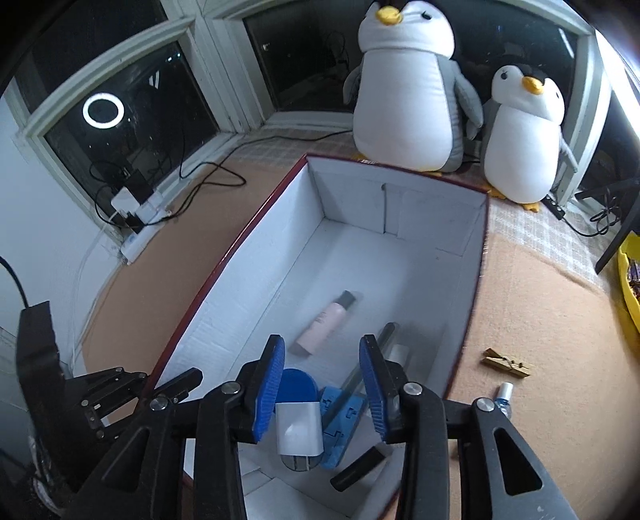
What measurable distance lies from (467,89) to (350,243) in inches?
10.71

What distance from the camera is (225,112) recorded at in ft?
1.587

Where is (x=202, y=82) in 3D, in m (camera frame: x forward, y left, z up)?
(0.398, 0.284, 0.468)

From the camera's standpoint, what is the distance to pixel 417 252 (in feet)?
0.886

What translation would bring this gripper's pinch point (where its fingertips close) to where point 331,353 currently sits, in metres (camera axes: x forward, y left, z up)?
(0.105, -0.009, -0.037)

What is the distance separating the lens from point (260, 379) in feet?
0.275

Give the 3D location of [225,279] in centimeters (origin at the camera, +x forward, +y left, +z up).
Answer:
(19.7, 8.1, -0.1)

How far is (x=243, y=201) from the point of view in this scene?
15.14 inches

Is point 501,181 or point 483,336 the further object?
point 501,181

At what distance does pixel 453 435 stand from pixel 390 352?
162mm

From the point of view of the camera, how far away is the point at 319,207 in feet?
0.992

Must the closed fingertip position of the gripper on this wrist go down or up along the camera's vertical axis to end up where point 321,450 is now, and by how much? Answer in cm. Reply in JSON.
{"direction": "down", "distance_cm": 10.2}

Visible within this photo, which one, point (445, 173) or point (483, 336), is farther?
point (445, 173)

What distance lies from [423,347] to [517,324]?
11.6 cm

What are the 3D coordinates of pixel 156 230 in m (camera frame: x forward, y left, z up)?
(0.402, 0.325, 0.094)

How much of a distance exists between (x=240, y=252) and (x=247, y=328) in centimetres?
9.0

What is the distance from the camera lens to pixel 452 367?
11.7 centimetres

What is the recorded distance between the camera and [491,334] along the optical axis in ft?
0.676

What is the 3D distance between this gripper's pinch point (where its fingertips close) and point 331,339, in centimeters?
11.5

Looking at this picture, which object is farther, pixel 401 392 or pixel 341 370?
pixel 341 370

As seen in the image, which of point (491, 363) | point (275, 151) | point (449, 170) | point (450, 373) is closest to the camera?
point (450, 373)

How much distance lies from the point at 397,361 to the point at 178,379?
196 millimetres

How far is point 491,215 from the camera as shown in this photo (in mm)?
279

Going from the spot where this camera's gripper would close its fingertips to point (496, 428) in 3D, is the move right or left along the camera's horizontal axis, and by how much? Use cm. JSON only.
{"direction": "right", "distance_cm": 5.3}

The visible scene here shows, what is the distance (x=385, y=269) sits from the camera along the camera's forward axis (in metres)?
0.268

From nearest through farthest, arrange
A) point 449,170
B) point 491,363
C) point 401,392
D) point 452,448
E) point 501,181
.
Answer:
point 401,392 < point 452,448 < point 491,363 < point 501,181 < point 449,170

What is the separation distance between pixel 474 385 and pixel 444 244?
0.156m
